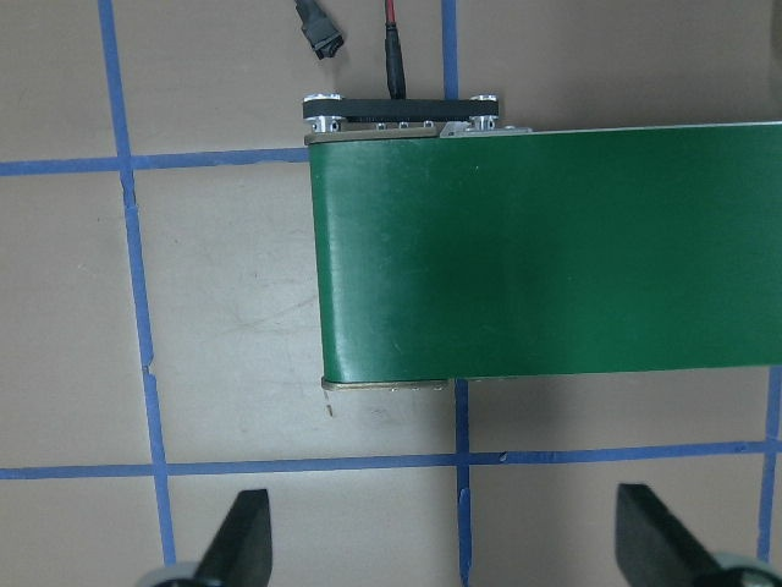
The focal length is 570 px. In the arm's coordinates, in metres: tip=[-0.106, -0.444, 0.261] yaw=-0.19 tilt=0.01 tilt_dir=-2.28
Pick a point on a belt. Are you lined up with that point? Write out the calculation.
Belt: pixel (549, 246)
Going straight down, the gripper lands at: (418, 347)
Error right in the picture ≈ 0.081 m
Error up in the picture ≈ 0.061 m
Picture right, in the arm's axes = (cos(yaw), sin(yaw)) = (cos(-0.19), sin(-0.19)) = (0.982, -0.189)
Picture up, in the arm's axes = (-sin(yaw), cos(yaw)) = (0.189, 0.982)
Move = error right × picture right + error up × picture up = 0.081 × (0.982, -0.189) + 0.061 × (0.189, 0.982) = (0.091, 0.045) m
New position = tip + move = (-0.106, -0.444) + (0.091, 0.045) = (-0.015, -0.399) m
Distance to move = √(0.091² + 0.045²) = 0.102 m
Lined up (within 0.02 m)? 0.102 ≥ 0.02, so no
